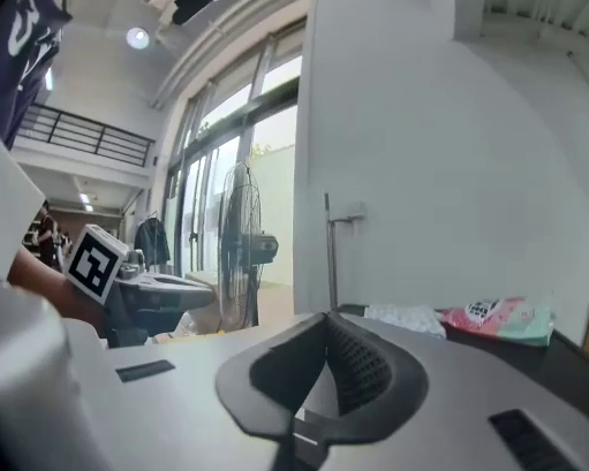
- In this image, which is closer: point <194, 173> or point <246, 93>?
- point <246, 93>
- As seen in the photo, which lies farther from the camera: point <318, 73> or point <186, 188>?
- point <186, 188>
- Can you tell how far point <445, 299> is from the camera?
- 0.58 m
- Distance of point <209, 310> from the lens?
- 1.22 m
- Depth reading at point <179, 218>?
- 2.67 m
